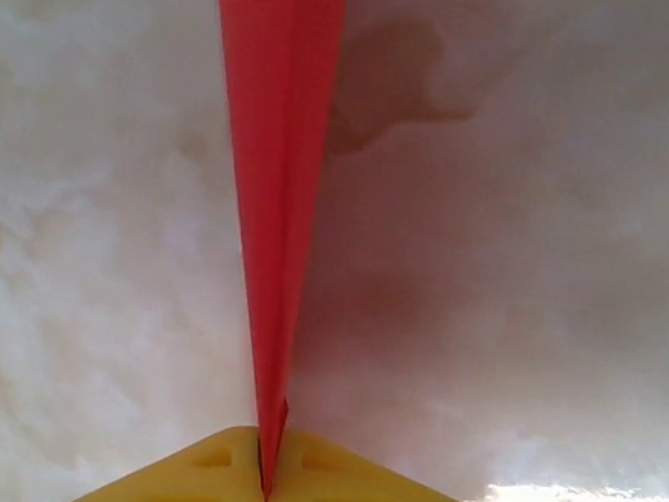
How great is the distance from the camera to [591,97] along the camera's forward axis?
0.127 metres

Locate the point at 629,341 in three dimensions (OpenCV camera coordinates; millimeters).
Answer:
(60, 18, 131)

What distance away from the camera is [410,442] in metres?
0.152

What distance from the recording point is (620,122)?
4.96 inches

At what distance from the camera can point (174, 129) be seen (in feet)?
0.550

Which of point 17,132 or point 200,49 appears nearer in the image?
point 200,49

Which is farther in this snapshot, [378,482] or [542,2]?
[542,2]

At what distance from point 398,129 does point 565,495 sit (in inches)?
3.52

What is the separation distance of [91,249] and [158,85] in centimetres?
5.7

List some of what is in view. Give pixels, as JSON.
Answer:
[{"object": "folded red paper", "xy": [281, 100]}]

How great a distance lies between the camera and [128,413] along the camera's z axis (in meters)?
0.188

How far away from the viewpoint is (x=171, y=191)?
0.171 meters

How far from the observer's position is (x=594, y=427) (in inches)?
5.32

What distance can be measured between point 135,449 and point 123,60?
12.1cm

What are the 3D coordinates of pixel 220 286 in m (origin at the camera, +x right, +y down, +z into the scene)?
(-0.032, 0.010, 0.168)

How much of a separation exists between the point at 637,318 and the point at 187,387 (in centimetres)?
11.8

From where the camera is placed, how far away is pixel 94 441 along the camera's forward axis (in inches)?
7.72

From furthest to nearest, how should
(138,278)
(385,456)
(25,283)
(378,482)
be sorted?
1. (25,283)
2. (138,278)
3. (385,456)
4. (378,482)
